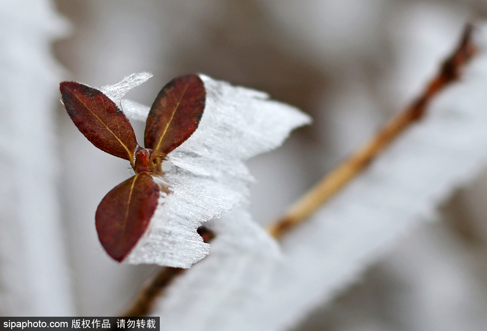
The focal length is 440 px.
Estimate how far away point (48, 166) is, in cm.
12.3
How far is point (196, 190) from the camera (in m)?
0.083
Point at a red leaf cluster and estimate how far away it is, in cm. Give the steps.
Position in the image: (124, 145)
Edges: (112, 257), (174, 79)
Size in the image = sqrt((174 - 112)^2 + (257 - 79)^2) = 188 px
Physical size ≈ 3.4 cm
Depth = focal length * physical size / size in the image = 440 * 3.4 / 188 = 8.0 cm
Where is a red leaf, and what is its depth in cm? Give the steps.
Position in the image: (127, 213)
Edges: (106, 251), (149, 172)
Size in the image = sqrt((149 - 106)^2 + (251 - 172)^2) = 90 px
Physical size ≈ 1.5 cm
Depth = focal length * physical size / size in the image = 440 * 1.5 / 90 = 7.3 cm
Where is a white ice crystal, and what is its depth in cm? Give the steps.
Position in the image: (209, 167)
Edges: (149, 262), (258, 91)
Size in the image = sqrt((258 - 149)^2 + (262 - 91)^2) = 203 px
Physical size ≈ 4.1 cm
Depth = focal length * physical size / size in the image = 440 * 4.1 / 203 = 8.9 cm
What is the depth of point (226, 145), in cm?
9.2
